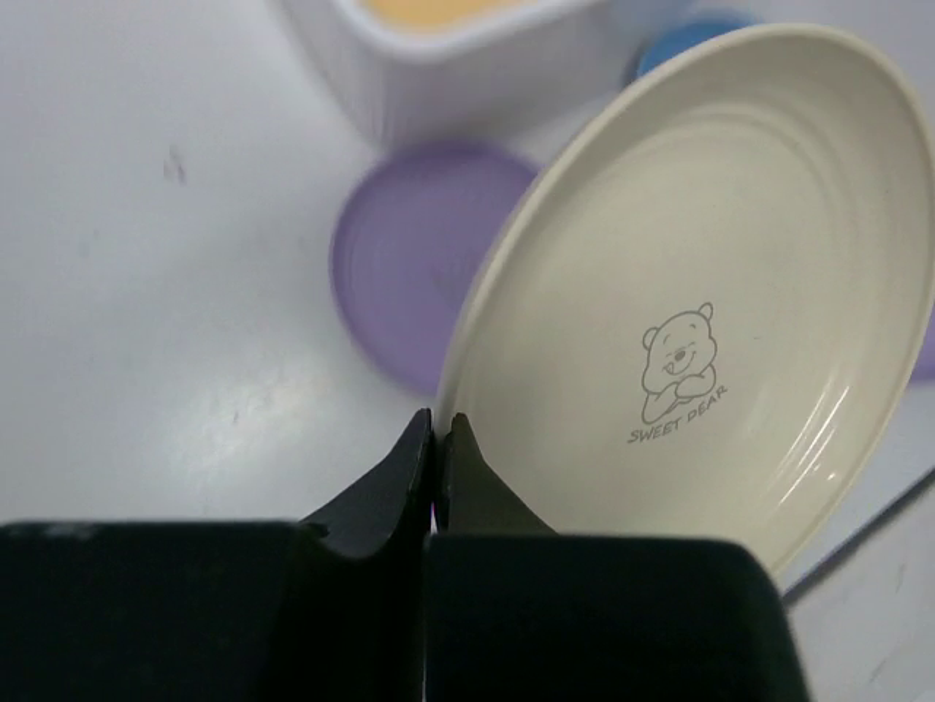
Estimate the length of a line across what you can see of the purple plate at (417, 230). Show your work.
True span: about 18.2 cm
Opposite edges: (365, 350), (463, 142)
Span in pixels = sqrt((463 - 365)^2 + (350 - 142)^2) = 230 px
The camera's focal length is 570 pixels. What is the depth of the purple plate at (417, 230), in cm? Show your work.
Distance = focal length * true span / span in pixels = 570 * 18.2 / 230 = 45.1 cm
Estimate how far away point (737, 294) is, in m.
0.182
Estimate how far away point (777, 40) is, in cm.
13.4
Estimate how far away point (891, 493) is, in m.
0.515
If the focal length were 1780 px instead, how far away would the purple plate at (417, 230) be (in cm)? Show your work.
Distance = focal length * true span / span in pixels = 1780 * 18.2 / 230 = 140.9 cm
